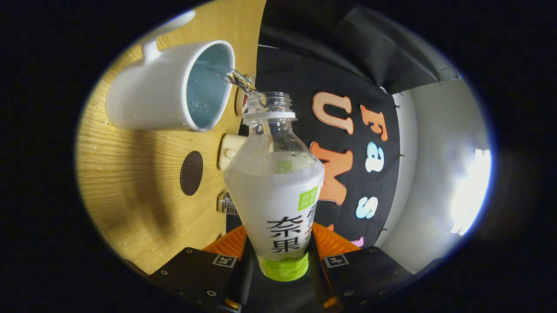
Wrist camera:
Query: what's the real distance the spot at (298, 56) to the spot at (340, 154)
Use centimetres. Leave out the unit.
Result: 82.1
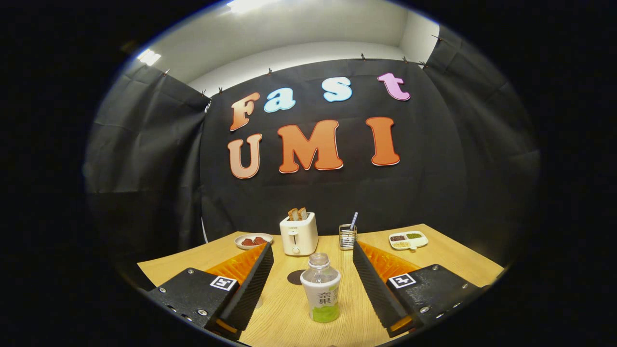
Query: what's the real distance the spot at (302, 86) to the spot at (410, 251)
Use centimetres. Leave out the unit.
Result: 118.6
